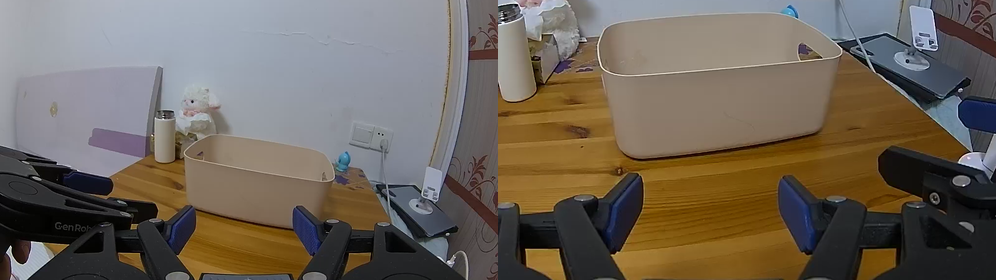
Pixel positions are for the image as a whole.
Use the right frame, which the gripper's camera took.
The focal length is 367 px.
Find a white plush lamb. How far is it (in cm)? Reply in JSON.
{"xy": [546, 0], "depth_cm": 65.0}
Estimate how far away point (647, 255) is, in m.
0.306
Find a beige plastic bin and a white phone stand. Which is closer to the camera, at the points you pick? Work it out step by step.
Beige plastic bin: pixel (717, 92), depth ≈ 39.1 cm
White phone stand: pixel (920, 63), depth ≈ 81.9 cm
Comparison: 39.1 < 81.9
Closer to the camera: beige plastic bin
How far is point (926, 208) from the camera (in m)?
0.089
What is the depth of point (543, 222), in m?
0.089
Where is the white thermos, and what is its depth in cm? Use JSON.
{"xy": [512, 53], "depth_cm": 51.0}
